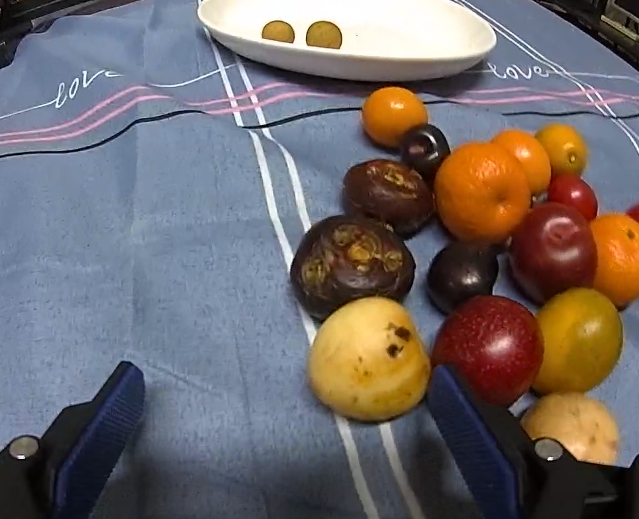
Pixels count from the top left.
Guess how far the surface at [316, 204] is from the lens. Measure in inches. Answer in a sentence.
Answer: From the lens, the surface at [316, 204] is about 7.4 inches away.
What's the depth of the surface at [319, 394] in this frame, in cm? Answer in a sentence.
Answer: Seen from the camera, the surface at [319, 394] lies at a depth of 11.9 centimeters.
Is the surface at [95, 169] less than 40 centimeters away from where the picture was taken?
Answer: Yep.
